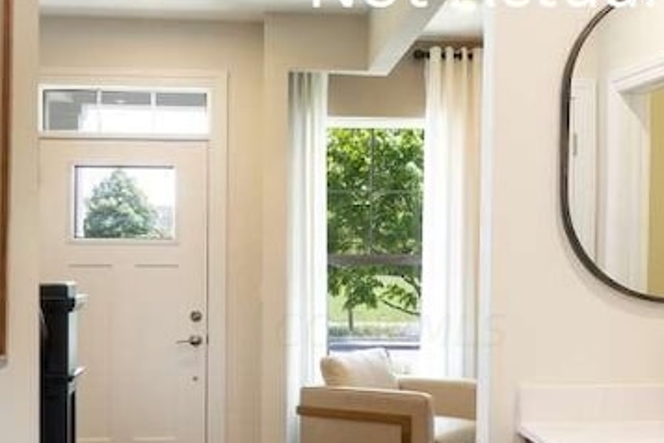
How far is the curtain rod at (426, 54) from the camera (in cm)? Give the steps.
Endpoints: (411, 54), (472, 49)
Real size ≈ 38.6 cm
Size in pixels = √((472 - 411)² + (54 - 49)²) = 61 px
Focal length ≈ 950 px
Depth = focal length × real size / size in pixels = 950 × 38.6 / 61 = 601.1 cm
